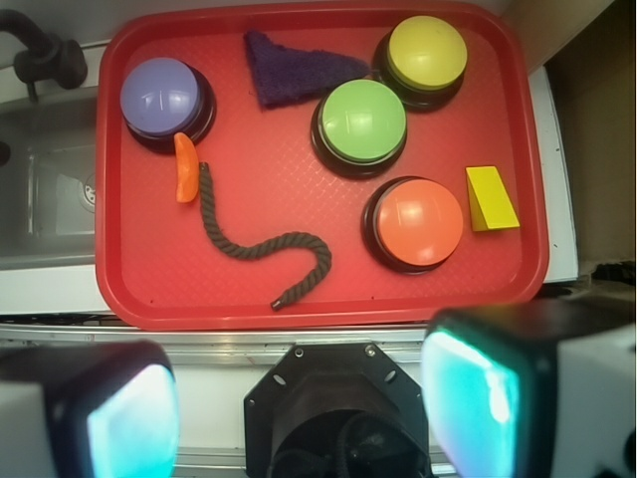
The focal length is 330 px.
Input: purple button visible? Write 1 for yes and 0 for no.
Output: 1
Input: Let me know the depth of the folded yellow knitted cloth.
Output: I'd need a view that shows the folded yellow knitted cloth, and this one doesn't.
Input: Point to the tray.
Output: <149, 299>
